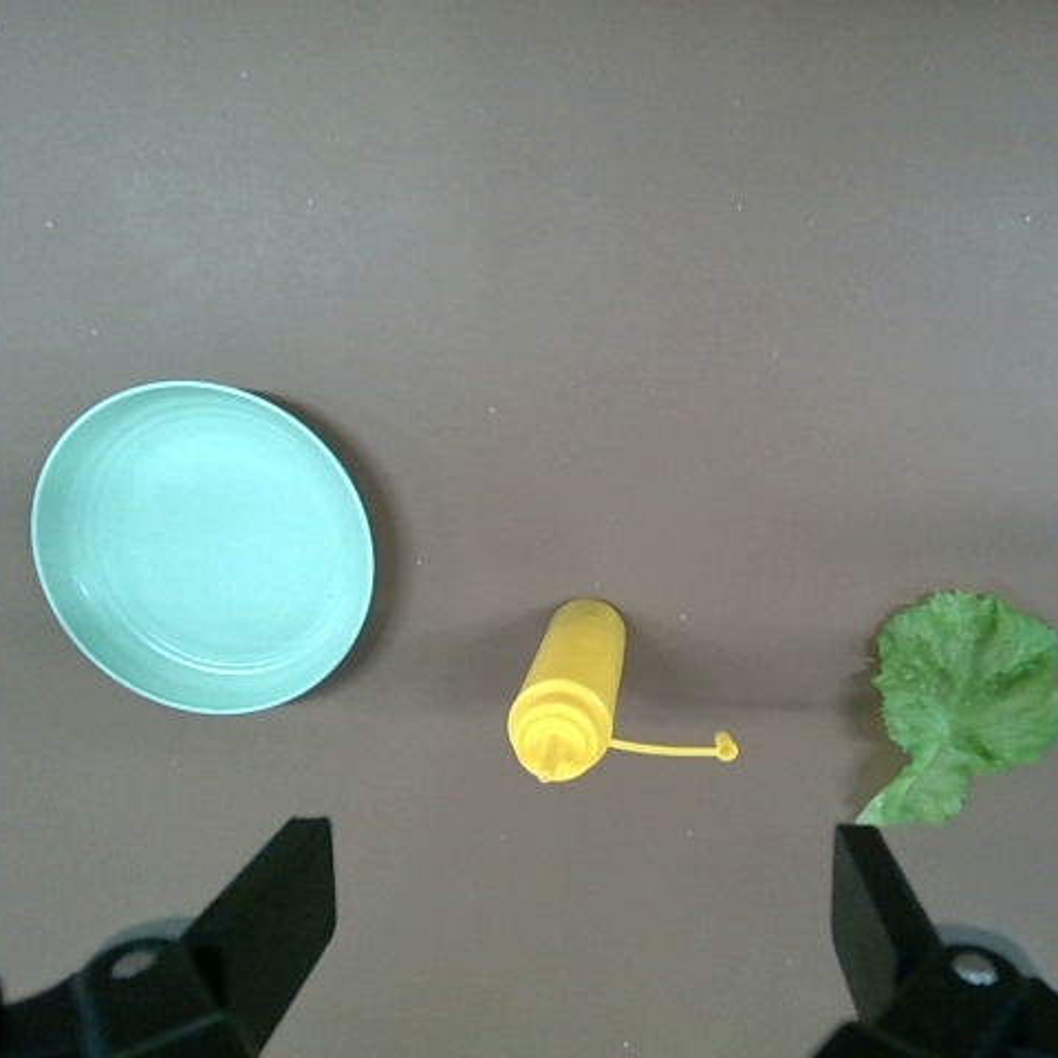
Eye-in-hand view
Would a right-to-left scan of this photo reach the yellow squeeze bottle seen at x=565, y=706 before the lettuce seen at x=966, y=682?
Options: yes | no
no
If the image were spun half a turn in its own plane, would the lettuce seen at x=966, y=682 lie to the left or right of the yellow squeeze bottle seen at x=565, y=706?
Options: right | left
left
